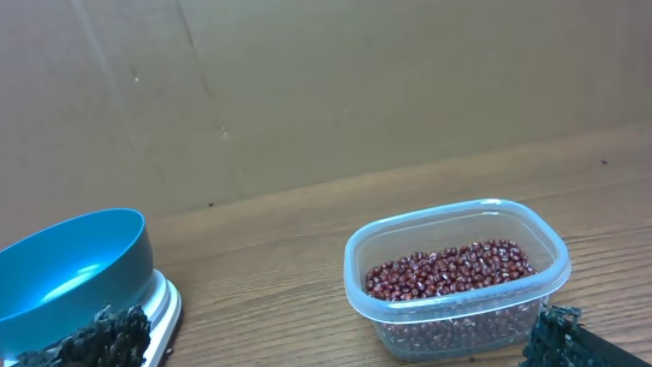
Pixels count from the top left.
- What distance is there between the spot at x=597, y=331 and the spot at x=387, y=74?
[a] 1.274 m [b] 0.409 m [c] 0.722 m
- b
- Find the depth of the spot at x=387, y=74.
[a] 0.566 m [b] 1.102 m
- a
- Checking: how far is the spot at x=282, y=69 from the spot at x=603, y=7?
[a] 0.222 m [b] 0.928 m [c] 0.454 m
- c
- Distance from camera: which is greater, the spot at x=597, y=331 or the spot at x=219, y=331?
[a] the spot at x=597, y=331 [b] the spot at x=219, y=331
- b
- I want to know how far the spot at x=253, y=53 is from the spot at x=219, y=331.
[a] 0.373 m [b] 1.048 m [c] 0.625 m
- a
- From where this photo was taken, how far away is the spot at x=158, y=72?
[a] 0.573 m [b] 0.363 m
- a
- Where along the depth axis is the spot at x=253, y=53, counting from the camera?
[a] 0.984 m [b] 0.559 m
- b
